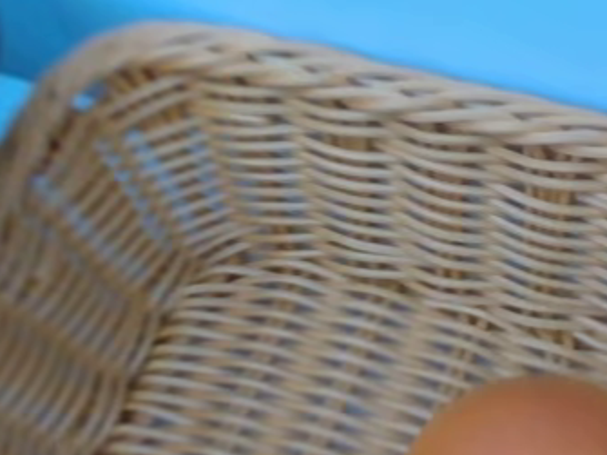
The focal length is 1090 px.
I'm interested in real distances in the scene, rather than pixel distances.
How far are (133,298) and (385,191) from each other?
0.098m

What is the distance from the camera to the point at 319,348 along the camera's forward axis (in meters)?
0.367

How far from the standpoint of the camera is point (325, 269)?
1.240ft

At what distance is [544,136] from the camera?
286 millimetres

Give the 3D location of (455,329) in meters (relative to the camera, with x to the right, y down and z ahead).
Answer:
(0.050, 0.033, 0.357)

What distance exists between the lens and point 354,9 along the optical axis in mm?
321

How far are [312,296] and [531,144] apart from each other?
114 mm

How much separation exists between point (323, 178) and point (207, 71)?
49 mm

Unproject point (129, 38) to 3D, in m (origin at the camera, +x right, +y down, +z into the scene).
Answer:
(-0.051, -0.055, 0.326)

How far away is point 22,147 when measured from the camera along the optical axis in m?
0.322

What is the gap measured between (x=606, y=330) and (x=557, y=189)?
0.064m

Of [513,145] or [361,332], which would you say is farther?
[361,332]

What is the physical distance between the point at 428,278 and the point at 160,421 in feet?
0.330

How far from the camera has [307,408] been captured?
1.177 feet

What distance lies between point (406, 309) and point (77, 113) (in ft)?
0.410

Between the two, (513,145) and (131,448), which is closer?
(513,145)

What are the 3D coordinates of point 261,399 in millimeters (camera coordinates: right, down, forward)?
(-14, 57, 362)

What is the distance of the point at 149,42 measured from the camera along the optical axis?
1.062 ft

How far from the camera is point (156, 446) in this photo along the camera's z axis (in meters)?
0.358

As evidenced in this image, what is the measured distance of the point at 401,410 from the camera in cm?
35.4
